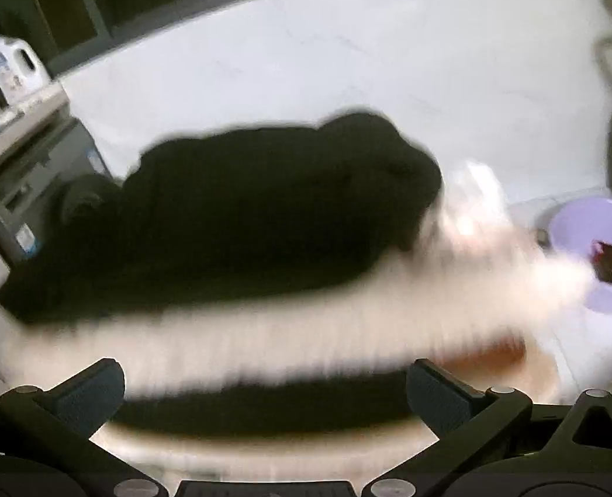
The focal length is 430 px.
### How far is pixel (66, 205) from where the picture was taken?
The estimated depth of pixel (66, 205) from the camera is 1.18 metres.

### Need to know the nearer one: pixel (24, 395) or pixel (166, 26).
Between pixel (24, 395) and pixel (166, 26), the one that comes first in depth is pixel (24, 395).

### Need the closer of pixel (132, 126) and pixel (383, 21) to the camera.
For pixel (132, 126) versus pixel (383, 21), closer to the camera is pixel (383, 21).

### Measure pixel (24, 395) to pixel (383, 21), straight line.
The segment joining pixel (24, 395) and pixel (383, 21) has a length of 1.38 metres.

